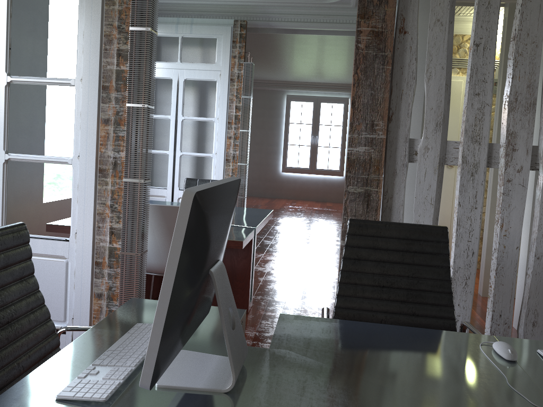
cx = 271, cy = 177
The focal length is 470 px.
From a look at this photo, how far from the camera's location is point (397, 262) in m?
1.98

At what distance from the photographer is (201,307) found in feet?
3.79

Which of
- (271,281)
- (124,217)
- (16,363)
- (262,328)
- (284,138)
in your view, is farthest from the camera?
(284,138)

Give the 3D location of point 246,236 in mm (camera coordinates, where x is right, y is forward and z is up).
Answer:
(-177, 3369, -426)

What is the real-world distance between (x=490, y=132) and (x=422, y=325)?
4.33m

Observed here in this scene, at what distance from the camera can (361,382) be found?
46.5 inches

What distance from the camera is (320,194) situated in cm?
1207

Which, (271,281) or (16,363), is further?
(271,281)

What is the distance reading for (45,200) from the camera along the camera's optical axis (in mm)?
2630

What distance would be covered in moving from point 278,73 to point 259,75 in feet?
2.20

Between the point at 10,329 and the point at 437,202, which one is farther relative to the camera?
the point at 437,202

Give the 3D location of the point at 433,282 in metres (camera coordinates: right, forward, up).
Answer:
(0.67, 1.94, -0.43)

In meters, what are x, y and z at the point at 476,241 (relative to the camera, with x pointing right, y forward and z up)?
(0.99, 2.27, -0.31)

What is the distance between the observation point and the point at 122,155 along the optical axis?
2519mm

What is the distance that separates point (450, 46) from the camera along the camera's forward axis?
2244 mm

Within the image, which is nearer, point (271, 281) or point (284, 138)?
point (271, 281)

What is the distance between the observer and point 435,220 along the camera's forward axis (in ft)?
7.53

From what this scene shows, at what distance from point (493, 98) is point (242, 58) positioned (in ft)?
9.85

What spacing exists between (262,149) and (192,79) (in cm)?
660

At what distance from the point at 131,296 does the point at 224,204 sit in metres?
1.62

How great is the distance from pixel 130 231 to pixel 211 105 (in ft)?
12.1

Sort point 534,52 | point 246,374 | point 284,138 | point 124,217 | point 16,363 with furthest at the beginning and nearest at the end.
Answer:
point 284,138
point 124,217
point 534,52
point 16,363
point 246,374

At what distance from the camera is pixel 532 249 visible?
88.6 inches
